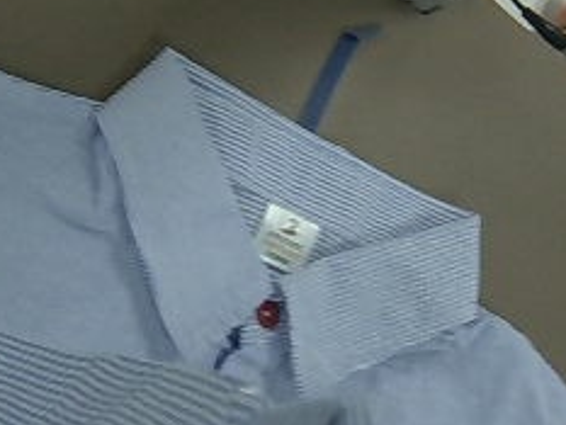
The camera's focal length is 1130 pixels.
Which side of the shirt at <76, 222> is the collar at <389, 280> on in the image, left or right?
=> right
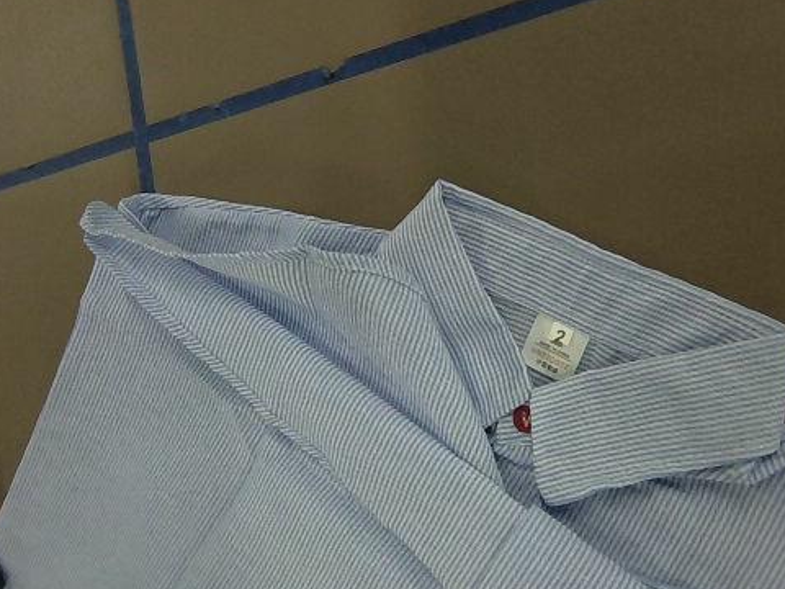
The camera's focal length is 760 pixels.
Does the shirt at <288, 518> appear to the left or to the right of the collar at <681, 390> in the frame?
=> left
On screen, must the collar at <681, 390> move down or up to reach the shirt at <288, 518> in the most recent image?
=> down
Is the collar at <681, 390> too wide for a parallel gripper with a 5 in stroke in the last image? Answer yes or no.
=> no
